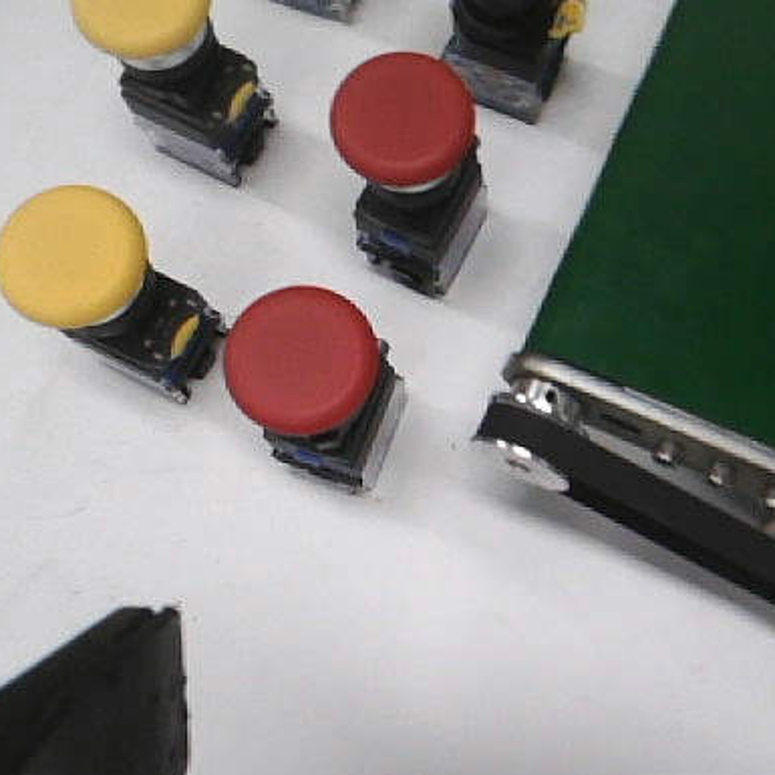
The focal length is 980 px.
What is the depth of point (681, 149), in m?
0.260
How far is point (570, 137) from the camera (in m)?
0.339
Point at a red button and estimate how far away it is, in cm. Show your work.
Position in the image: (401, 109)
Opposite edges: (331, 119), (474, 119)
Apparent size = 474 − 331 = 143 px
Real size ≈ 3.8 cm
Distance = focal length × real size / apparent size = 980 × 3.8 / 143 = 26.0 cm
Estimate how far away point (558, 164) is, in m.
0.337
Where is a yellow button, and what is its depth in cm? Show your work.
Position in the image: (71, 260)
Opposite edges: (48, 190), (92, 322)
Apparent size = √((92 − 48)² + (322 − 190)²) = 139 px
Real size ≈ 3.7 cm
Distance = focal length × real size / apparent size = 980 × 3.7 / 139 = 26.1 cm
